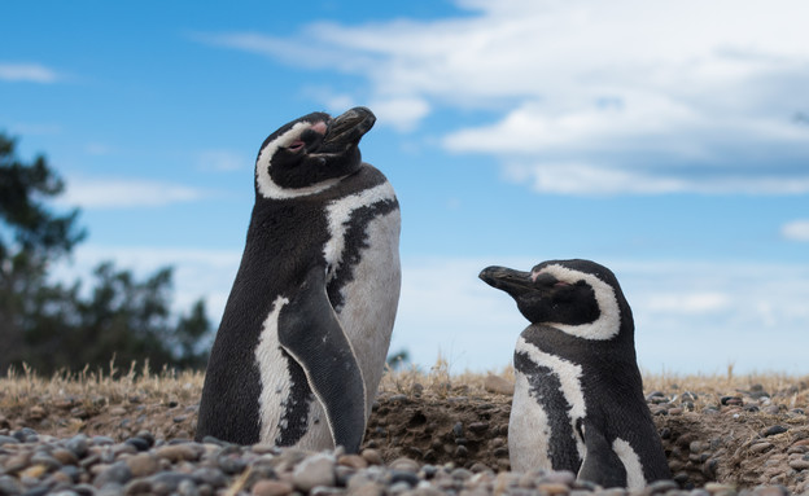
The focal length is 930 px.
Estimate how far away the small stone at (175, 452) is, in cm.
342.0
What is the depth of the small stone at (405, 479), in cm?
324.6
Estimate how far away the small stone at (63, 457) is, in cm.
350.2
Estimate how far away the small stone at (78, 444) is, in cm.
359.6
